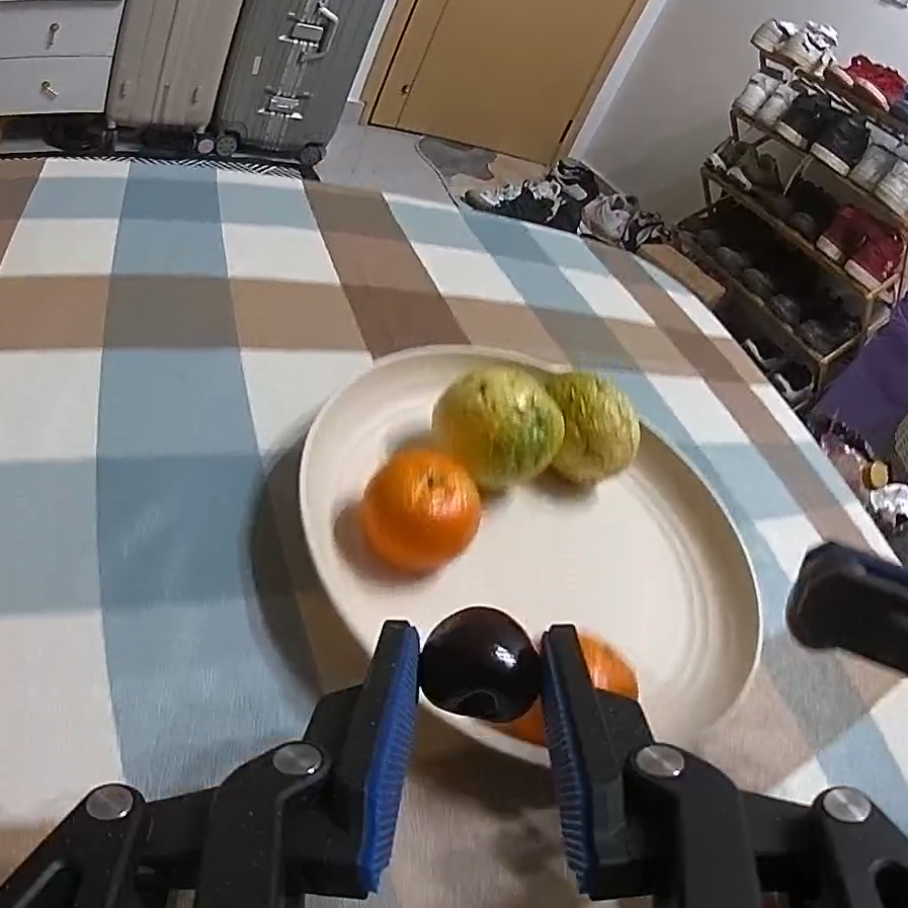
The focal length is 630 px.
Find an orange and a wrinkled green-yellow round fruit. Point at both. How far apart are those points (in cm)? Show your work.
Orange: pixel (419, 505), depth ~ 23.4 cm
Wrinkled green-yellow round fruit: pixel (497, 418), depth ~ 27.0 cm
Offset in the image plane ~ 4.7 cm
Depth offset = 27.0 - 23.4 = 3.6 cm
Total distance = sqrt(offset in the image plane**2 + depth offset**2) = sqrt(4.7**2 + 3.6**2) = 5.9 cm
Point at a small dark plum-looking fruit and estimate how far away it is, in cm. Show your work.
Position in the image: (481, 660)
Edges: (468, 714), (497, 609)
Size in pixels = sqrt((497 - 468)**2 + (714 - 609)**2) = 109 px
Real size ~ 2.2 cm
Distance from the camera = focal length * real size / size in pixels = 630 * 2.2 / 109 = 12.7 cm
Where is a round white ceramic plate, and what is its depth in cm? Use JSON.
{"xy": [638, 560], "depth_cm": 31.3}
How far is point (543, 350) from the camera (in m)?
0.43
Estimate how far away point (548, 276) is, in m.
0.52
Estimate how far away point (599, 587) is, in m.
0.29
